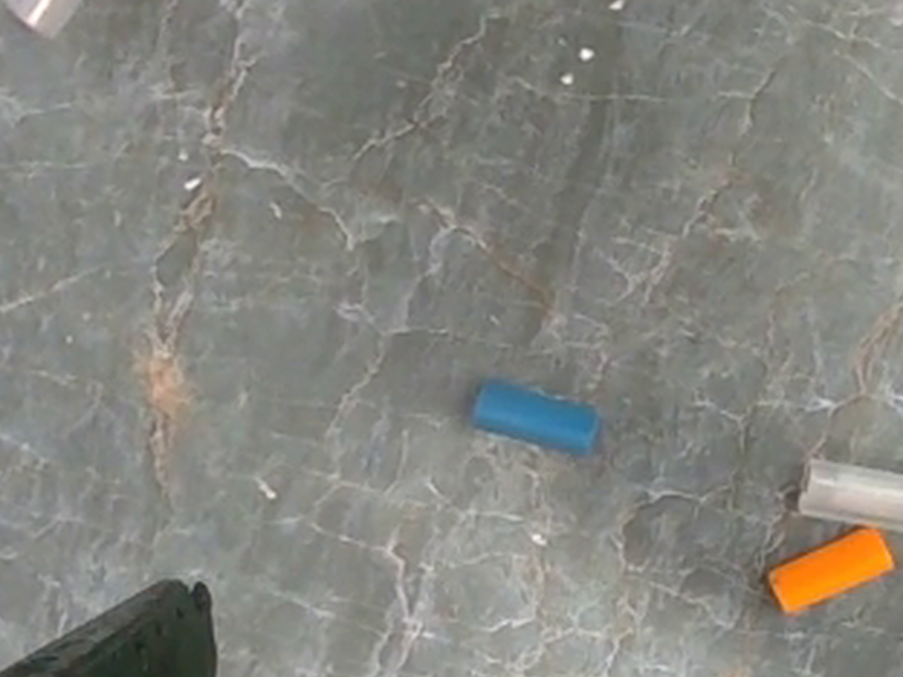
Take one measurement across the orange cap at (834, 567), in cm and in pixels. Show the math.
Real size ~ 3.2 cm
Opposite edges: (773, 596), (886, 544)
Apparent size = sqrt((886 - 773)**2 + (596 - 544)**2) = 124 px
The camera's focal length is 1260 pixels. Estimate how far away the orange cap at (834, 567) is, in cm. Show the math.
Distance from the camera = focal length * real size / apparent size = 1260 * 3.2 / 124 = 32.5 cm
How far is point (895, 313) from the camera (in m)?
0.31
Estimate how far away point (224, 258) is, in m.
0.31
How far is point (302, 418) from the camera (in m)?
0.32
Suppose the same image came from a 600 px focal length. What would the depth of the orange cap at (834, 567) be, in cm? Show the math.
Distance from the camera = focal length * real size / apparent size = 600 * 3.2 / 124 = 15.5 cm
